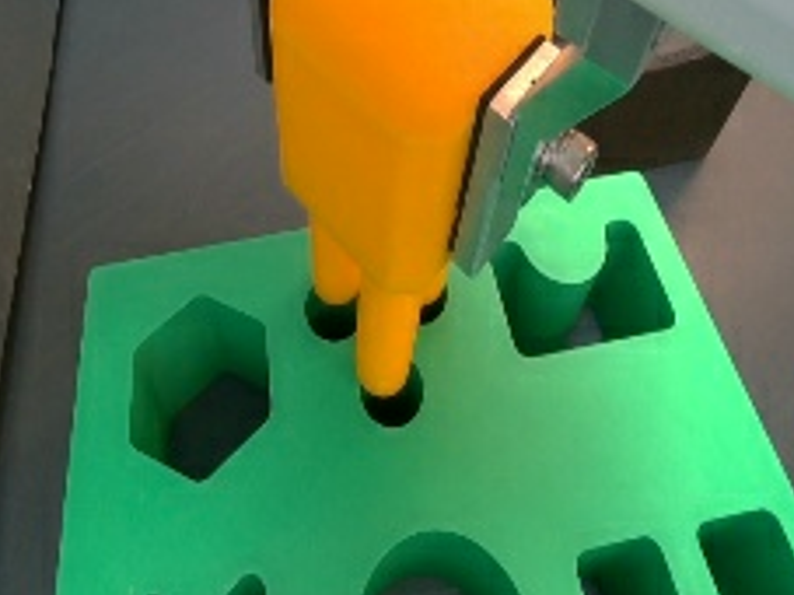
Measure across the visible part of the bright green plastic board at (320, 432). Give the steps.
Actual span ≈ 22.8 cm
Opposite edges: (75, 432), (760, 432)
Span in pixels = 760 - 75 = 685 px
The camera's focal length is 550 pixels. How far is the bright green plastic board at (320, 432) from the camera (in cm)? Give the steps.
Depth = focal length * actual span / span in pixels = 550 * 22.8 / 685 = 18.3 cm
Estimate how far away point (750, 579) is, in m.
0.180
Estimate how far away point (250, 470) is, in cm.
17.7
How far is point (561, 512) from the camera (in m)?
0.169
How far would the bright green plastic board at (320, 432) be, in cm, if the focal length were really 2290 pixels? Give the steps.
Depth = focal length * actual span / span in pixels = 2290 * 22.8 / 685 = 76.2 cm
